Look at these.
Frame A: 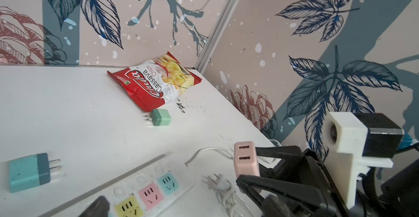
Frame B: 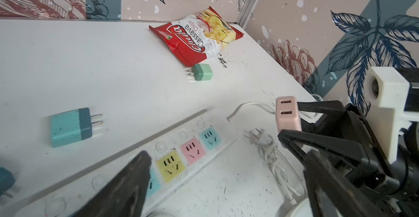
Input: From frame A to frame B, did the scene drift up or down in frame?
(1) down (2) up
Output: 2
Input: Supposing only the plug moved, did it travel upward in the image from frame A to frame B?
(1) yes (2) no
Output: 1
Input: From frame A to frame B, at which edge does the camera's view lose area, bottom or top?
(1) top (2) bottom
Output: 1
